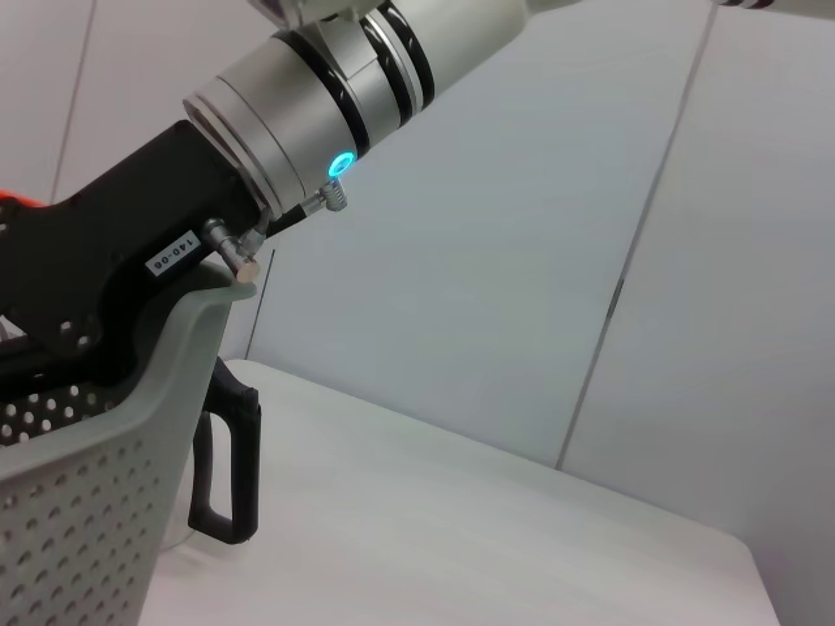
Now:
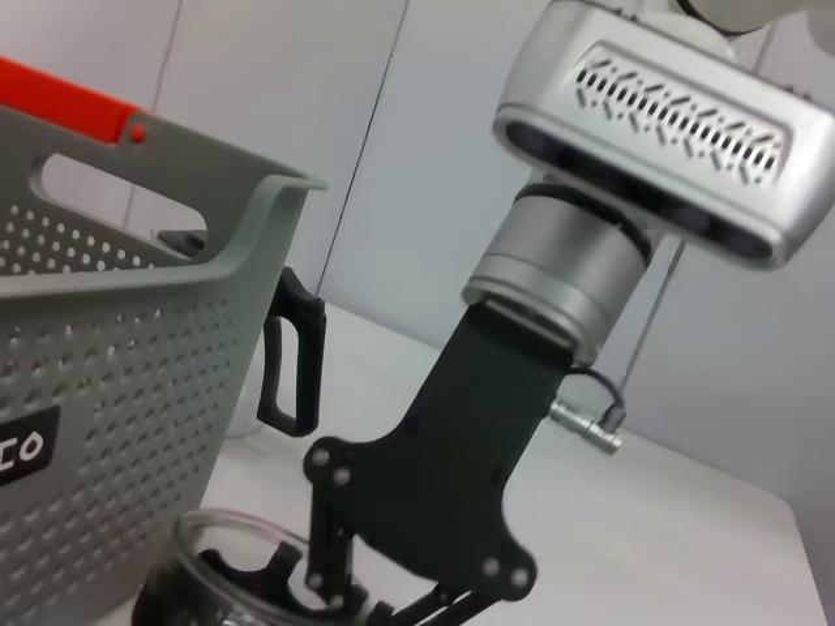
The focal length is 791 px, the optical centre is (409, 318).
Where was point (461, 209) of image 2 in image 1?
[393, 262]
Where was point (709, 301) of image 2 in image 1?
[649, 344]
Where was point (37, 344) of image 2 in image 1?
out of view
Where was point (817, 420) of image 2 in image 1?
[765, 457]
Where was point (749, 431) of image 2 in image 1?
[699, 472]
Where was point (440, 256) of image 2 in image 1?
[375, 311]
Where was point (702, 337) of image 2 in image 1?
[645, 380]
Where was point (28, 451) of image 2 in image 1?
out of view
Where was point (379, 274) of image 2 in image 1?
[312, 333]
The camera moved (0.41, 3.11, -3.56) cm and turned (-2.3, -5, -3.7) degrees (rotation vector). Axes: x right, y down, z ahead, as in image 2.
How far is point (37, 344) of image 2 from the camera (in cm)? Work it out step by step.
Match in image 1: out of view, so can't triangulate
Depth by eye ≈ 22.4 cm
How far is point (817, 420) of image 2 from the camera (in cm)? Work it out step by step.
Match in image 1: (765, 457)
Lens distortion: small
Corrected for the turn = (765, 457) rotated by (2.3, 5, 3.7) degrees = (839, 456)
Parallax in y = 456 − 420 = 36 px
Pixels from centre = 456 − 318 = 138 px
Depth = (focal length × move down − pixels from centre × move ahead) / parallax = (791 × 3.11 − 138 × (-3.56)) / 36 = (2460.01 − (-491.28)) / 36 = 2951.29 / 36 = 82.0 cm
